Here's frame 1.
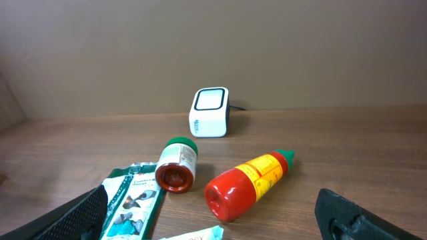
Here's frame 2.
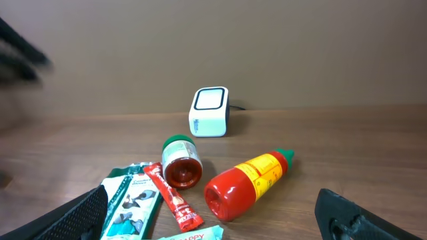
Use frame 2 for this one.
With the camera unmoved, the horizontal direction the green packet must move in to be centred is right.
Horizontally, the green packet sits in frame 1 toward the left.
